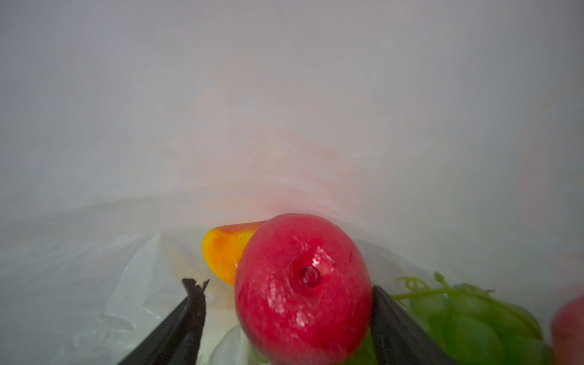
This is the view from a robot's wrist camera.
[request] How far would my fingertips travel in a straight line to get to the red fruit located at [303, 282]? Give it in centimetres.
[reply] 2.3 cm
